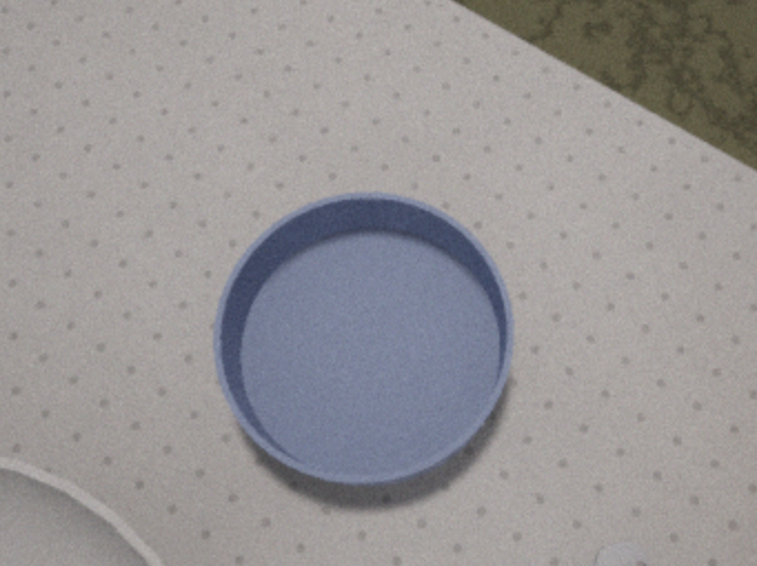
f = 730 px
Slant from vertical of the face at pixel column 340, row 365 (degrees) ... 90
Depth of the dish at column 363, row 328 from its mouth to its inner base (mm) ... 26
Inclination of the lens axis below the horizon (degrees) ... 71
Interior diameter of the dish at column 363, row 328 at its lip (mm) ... 99
